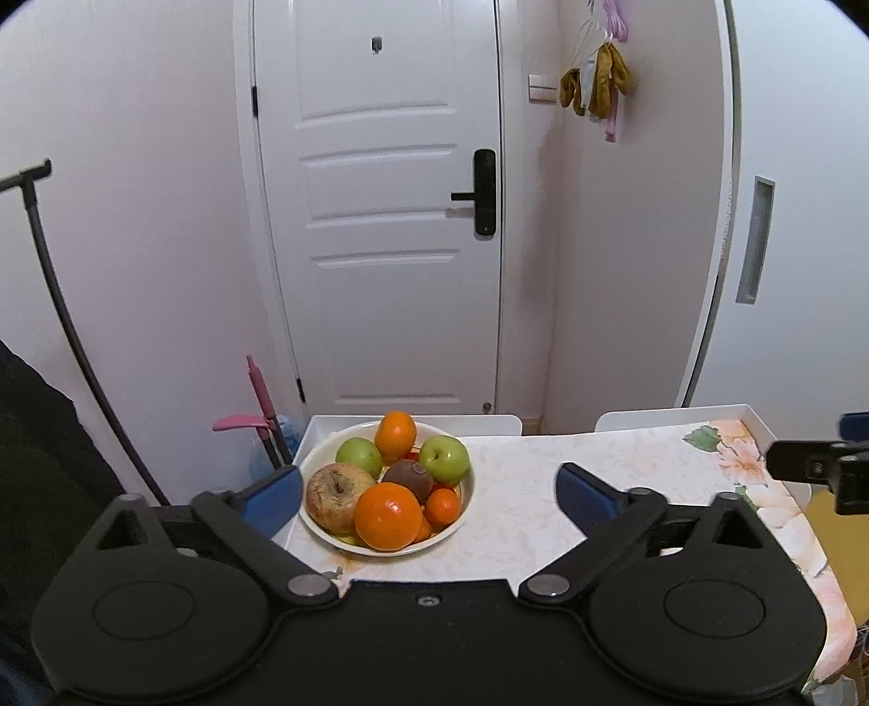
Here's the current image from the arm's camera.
Question: I'm about to grab the large orange located at x=387, y=516. How wide is it, in mm? Return JSON.
Answer: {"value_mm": 61}

Question: I'd like the distance from the camera to the large orange located at x=387, y=516. Give it in mm. Return JSON.
Answer: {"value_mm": 336}

